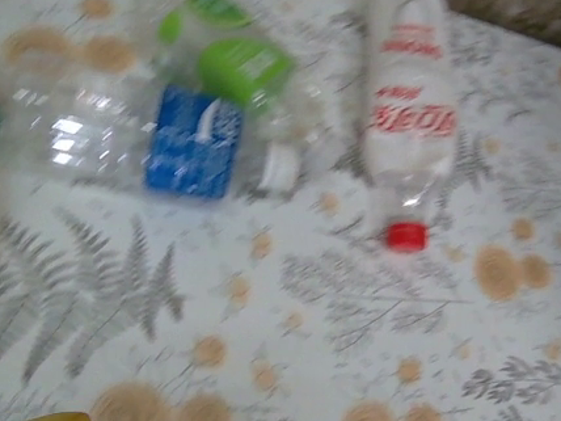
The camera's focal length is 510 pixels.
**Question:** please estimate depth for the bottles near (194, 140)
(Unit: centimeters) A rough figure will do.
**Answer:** The bottles near (194, 140) sits about 29 centimeters away.

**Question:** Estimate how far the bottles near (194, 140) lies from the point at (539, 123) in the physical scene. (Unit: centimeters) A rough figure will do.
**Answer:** Estimated: 36 centimeters.

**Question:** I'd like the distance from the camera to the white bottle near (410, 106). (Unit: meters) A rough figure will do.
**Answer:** The white bottle near (410, 106) sits about 0.38 meters away.

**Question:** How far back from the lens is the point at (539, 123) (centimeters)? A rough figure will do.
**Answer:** Roughly 48 centimeters.

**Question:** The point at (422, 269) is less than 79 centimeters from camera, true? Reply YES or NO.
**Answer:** YES

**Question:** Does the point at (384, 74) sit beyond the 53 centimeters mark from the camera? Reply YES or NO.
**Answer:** NO

